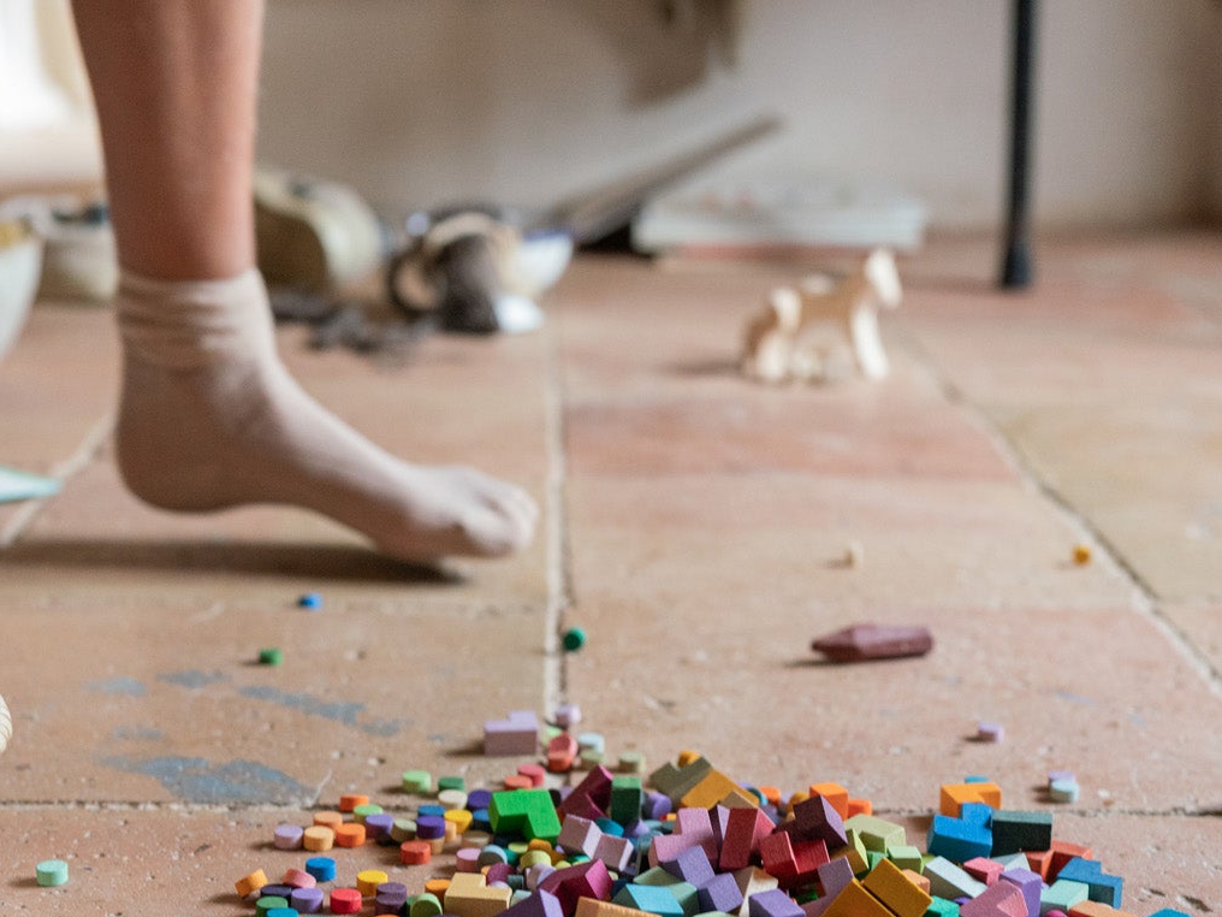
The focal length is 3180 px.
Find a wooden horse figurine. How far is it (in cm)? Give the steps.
Pixel: (823, 311)
Endpoints: (741, 364), (897, 287)
Apparent size = √((897 - 741)² + (364 - 287)²) = 174 px
Actual size ≈ 10.2 cm
Depth = focal length · actual size / apparent size = 3180 · 10.2 / 174 = 186.4 cm
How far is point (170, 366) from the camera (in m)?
1.37
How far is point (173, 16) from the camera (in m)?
1.30
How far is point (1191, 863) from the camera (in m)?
1.11
